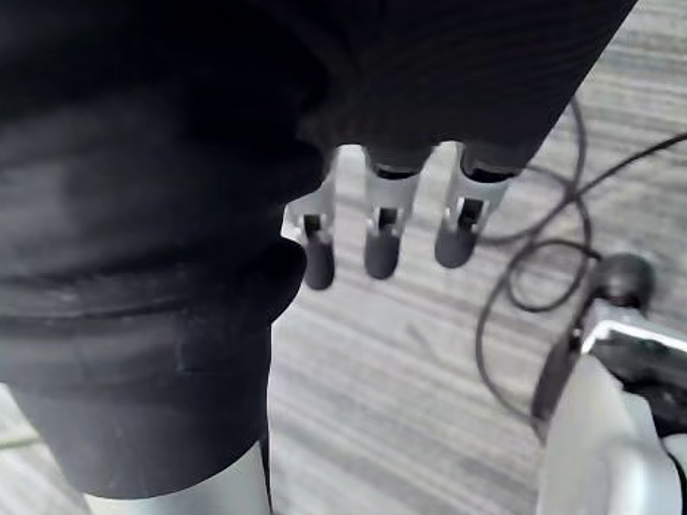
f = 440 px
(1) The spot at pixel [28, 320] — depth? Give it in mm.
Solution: 54
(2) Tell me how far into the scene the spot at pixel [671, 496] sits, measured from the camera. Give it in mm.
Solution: 143
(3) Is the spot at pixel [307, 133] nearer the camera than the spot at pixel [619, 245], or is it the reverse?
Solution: spot at pixel [307, 133]
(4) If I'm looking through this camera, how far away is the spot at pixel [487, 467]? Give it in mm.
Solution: 525
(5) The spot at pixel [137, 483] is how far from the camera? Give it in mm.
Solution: 62
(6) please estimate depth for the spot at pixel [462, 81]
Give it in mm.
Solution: 84
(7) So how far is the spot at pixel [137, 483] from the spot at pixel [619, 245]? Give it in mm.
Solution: 549
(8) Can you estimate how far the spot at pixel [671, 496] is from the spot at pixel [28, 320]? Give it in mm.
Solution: 193
